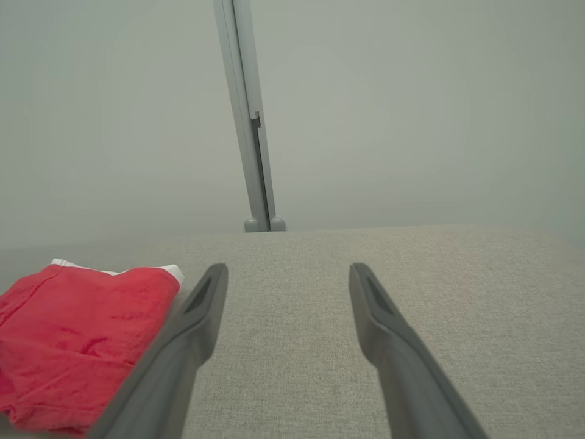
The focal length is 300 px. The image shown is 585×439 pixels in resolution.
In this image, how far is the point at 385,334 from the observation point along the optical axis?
0.075m

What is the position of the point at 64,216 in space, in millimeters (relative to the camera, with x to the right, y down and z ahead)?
(-672, -9, 856)

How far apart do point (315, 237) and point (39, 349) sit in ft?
1.097

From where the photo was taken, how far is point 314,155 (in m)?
0.728

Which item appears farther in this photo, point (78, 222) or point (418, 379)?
point (78, 222)

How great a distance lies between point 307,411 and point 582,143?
2.706 ft

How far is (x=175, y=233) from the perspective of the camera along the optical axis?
859 mm

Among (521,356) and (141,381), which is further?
(521,356)

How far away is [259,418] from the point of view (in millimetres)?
205

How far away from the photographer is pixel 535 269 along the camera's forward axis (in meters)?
0.341

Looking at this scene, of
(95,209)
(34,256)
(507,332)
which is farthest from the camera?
(95,209)

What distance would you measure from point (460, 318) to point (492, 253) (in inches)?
5.53

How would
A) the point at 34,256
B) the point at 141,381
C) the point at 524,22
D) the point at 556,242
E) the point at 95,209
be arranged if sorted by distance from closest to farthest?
the point at 141,381 < the point at 556,242 < the point at 34,256 < the point at 524,22 < the point at 95,209

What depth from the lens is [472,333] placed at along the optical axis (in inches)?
10.35

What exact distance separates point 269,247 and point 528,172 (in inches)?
25.69

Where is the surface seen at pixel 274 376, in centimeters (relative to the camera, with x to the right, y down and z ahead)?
(-1.5, 12.7, 23.3)

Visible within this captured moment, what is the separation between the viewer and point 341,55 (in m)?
0.632

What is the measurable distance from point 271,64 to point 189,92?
193mm

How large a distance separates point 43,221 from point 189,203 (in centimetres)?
47.6

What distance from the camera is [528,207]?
741 millimetres

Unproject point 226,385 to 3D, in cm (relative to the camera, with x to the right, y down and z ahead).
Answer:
(-5.3, 13.3, 22.9)

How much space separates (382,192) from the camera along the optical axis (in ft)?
2.480

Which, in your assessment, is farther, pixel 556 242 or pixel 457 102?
pixel 457 102
